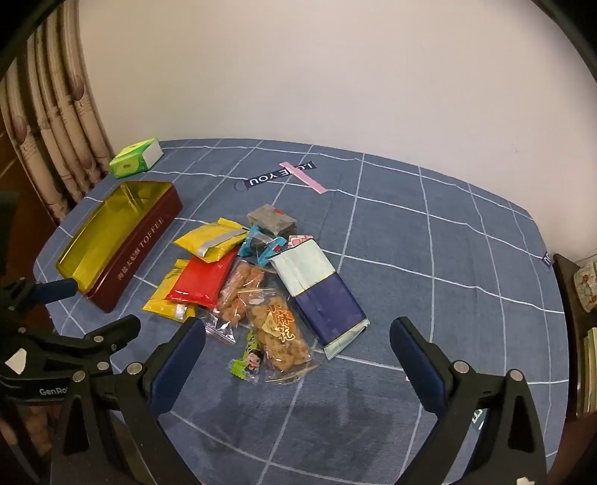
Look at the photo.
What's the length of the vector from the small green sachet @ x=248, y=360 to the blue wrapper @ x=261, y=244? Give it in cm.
about 13.4 cm
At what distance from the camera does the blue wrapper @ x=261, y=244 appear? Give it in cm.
about 27.1 cm
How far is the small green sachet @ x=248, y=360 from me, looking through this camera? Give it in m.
about 0.194 m
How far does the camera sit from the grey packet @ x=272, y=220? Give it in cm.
about 29.4 cm
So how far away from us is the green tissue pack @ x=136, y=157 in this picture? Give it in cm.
about 44.3 cm
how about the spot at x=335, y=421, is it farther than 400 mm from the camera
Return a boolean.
false
